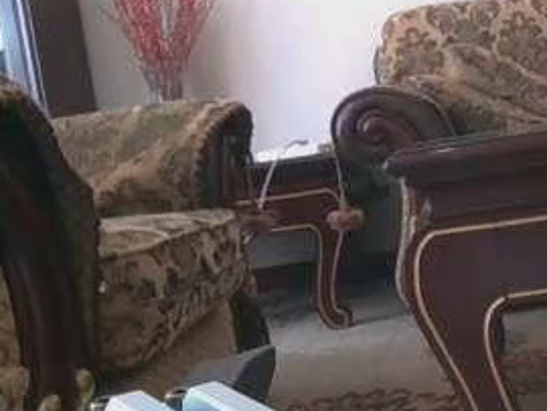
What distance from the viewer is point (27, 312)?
0.913m

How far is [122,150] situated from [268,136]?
1399 millimetres

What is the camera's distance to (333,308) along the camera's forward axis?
228.3cm

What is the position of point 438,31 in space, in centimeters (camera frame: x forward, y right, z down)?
(262.0, 55.3, -58.5)

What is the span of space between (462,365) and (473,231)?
16.8 centimetres

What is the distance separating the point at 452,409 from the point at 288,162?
37.62 inches

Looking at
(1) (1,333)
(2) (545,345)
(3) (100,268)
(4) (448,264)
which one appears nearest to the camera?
(1) (1,333)

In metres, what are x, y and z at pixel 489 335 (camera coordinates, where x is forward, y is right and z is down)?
(0.963, 0.266, 0.162)

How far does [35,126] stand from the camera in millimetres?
862

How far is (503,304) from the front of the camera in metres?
0.946

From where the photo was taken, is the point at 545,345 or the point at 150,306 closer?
the point at 150,306

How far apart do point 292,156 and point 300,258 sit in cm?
72.7

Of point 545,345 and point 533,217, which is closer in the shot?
point 533,217

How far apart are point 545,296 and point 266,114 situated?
216.2 centimetres

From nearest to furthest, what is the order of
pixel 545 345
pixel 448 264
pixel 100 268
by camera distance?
pixel 448 264
pixel 100 268
pixel 545 345

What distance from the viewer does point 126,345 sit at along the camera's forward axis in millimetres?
1075

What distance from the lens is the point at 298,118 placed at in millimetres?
3056

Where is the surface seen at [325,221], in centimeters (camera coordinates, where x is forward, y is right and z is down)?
(223.1, 14.7, 4.6)

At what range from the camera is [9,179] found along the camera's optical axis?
0.872 metres

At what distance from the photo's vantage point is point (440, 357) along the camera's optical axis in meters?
0.974

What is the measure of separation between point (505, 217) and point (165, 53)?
86.94 inches

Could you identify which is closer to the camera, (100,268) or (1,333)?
(1,333)

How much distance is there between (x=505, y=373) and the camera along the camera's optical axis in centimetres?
96.0
